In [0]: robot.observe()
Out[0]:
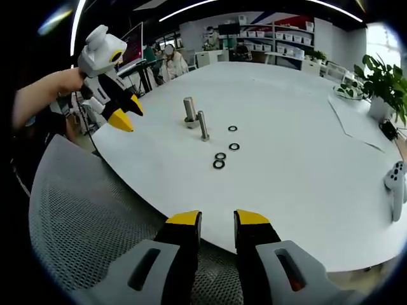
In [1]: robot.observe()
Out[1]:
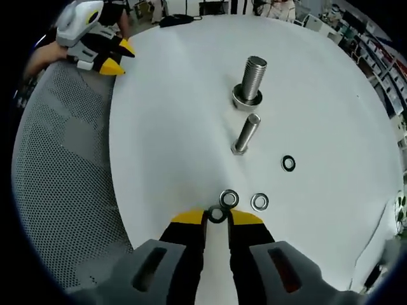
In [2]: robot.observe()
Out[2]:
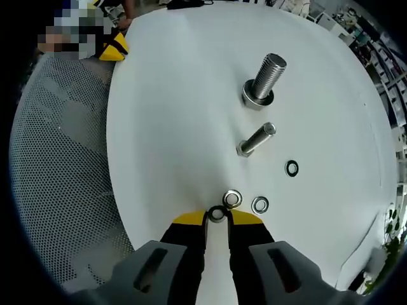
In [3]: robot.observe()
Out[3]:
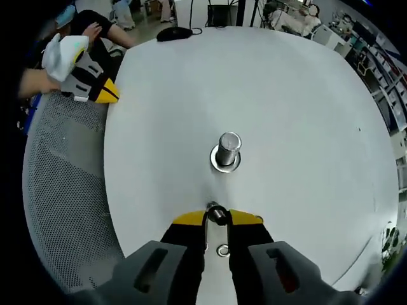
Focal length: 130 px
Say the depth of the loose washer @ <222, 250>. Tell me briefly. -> I'd say 13.9 centimetres.
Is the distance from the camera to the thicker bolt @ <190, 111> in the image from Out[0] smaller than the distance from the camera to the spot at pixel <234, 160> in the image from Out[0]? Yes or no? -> No.
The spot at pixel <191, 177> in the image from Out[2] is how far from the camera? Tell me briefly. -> It's 13.1 centimetres away.
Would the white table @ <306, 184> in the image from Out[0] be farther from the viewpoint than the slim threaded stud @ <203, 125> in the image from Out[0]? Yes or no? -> No.
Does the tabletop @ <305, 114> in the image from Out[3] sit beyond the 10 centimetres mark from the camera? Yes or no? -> Yes.
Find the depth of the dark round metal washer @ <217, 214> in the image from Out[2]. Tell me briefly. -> About 12.4 centimetres.
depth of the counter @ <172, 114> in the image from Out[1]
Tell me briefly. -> Depth: 15.8 centimetres.
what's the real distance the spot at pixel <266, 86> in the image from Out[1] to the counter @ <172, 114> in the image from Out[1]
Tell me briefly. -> It's about 14.1 centimetres.
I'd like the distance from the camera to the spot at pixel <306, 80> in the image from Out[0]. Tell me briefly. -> Maybe 52.7 centimetres.
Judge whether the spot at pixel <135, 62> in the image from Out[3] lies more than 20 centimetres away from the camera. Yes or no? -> Yes.
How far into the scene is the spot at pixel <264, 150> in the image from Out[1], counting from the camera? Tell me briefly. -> That's 14.2 centimetres.
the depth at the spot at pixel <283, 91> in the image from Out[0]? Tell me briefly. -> 40.9 centimetres or so.
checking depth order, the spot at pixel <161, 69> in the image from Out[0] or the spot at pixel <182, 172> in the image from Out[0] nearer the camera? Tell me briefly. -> Should be the spot at pixel <182, 172> in the image from Out[0].
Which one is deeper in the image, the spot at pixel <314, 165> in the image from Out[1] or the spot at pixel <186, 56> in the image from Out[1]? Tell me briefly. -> That's the spot at pixel <186, 56> in the image from Out[1].
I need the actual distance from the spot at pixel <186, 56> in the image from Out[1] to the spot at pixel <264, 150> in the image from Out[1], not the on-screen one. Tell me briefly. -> About 21.1 centimetres apart.
